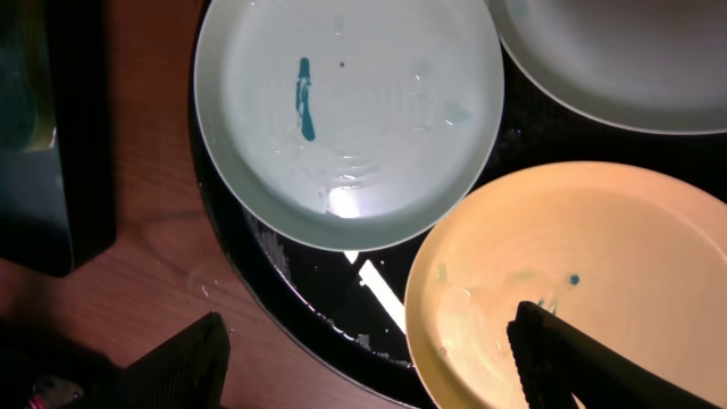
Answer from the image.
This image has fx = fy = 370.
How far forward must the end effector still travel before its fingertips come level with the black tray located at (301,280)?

About 153mm, forward only.

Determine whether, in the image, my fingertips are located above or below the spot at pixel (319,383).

In the image, the fingertips are above the spot at pixel (319,383).

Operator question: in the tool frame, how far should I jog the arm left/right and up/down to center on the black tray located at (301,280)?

Aligning the claw with the black tray located at (301,280) in the tool frame takes 44mm to the left and 94mm down.

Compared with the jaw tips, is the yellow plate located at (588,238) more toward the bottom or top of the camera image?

The yellow plate located at (588,238) is nearer the top of the camera image than the jaw tips.

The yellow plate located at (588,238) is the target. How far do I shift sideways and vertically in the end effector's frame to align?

The gripper should go 128mm to the right and 32mm down.

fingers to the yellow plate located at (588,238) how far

170mm, roughly.

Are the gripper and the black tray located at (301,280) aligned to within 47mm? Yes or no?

no

